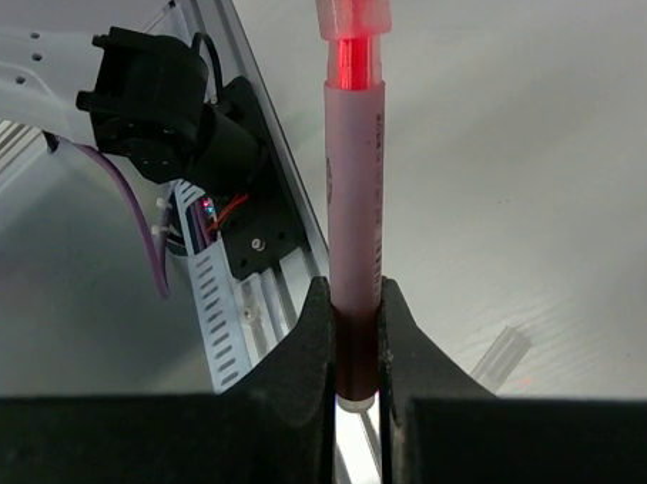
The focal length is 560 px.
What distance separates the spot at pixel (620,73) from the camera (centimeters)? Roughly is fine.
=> 32
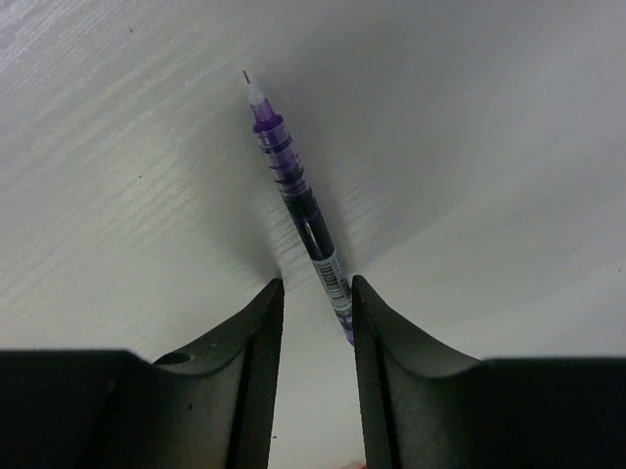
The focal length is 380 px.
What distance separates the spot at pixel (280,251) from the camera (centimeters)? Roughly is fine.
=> 14
